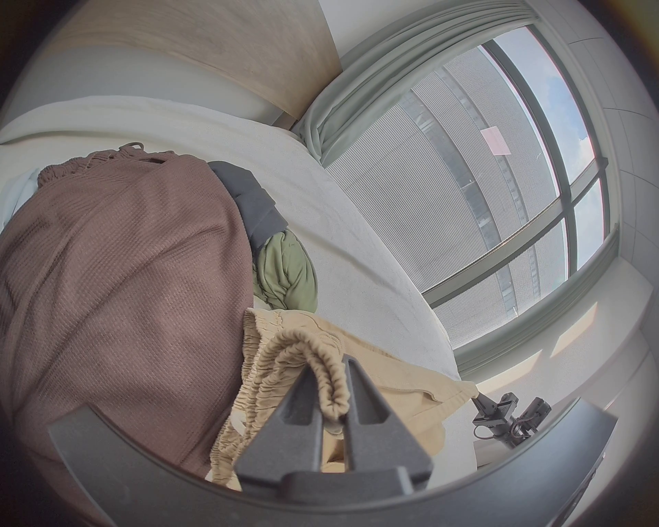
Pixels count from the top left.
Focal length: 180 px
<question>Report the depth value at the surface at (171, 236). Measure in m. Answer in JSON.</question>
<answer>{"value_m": 0.103}</answer>
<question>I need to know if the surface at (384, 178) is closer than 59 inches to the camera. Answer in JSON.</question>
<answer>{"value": true}</answer>
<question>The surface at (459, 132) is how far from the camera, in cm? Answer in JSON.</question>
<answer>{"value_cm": 82.4}</answer>
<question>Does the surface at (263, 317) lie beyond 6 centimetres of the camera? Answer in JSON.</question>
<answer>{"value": true}</answer>
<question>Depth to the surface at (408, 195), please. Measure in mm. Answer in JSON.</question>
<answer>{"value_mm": 1101}</answer>
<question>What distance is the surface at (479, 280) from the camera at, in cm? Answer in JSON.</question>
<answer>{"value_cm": 112.6}</answer>
